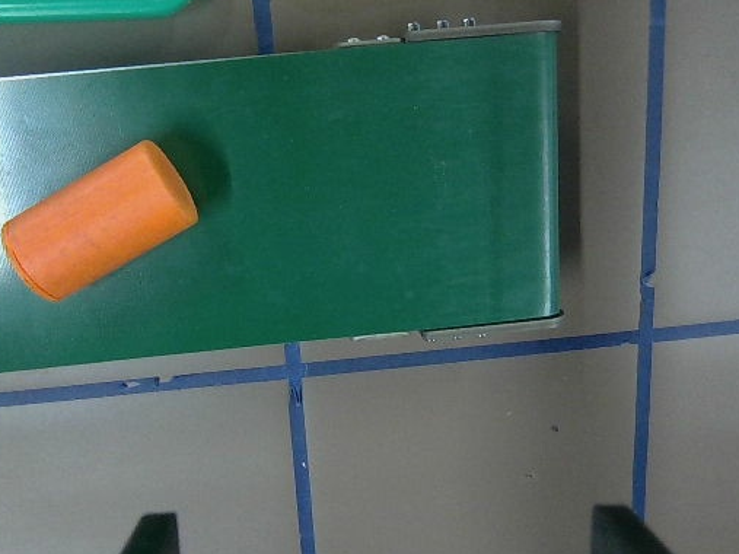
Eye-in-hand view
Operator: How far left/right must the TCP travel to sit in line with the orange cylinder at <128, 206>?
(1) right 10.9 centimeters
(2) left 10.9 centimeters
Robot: 2
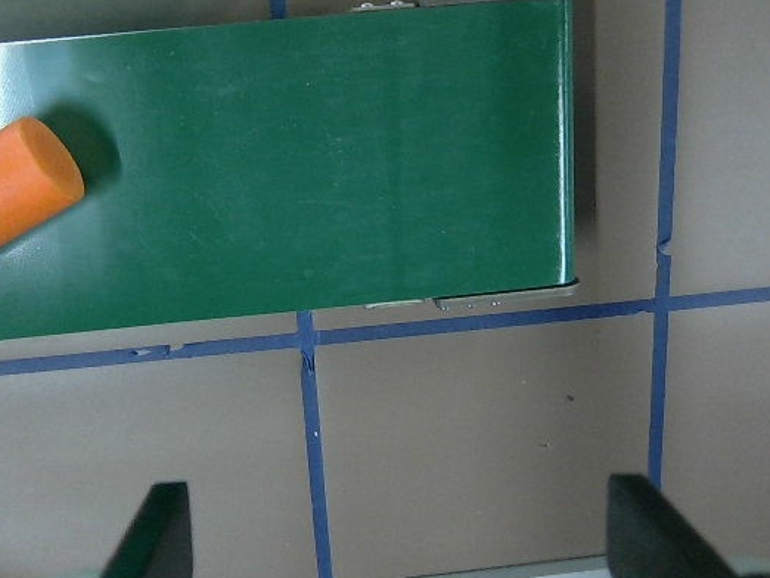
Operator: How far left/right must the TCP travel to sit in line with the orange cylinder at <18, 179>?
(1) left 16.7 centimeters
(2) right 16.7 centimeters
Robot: 1
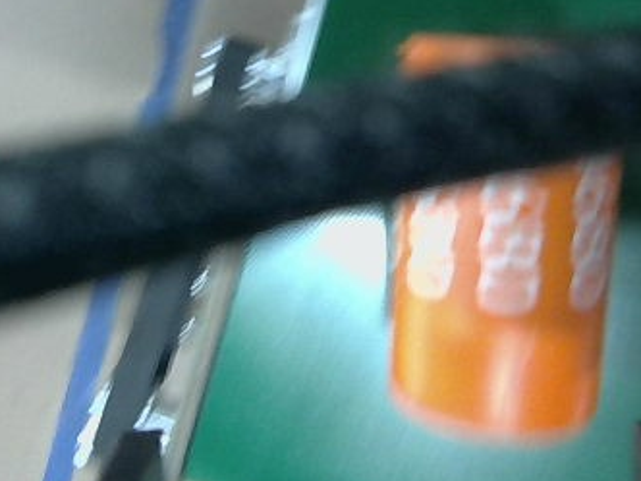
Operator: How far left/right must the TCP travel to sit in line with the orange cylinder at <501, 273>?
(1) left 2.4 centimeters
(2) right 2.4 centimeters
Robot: 2
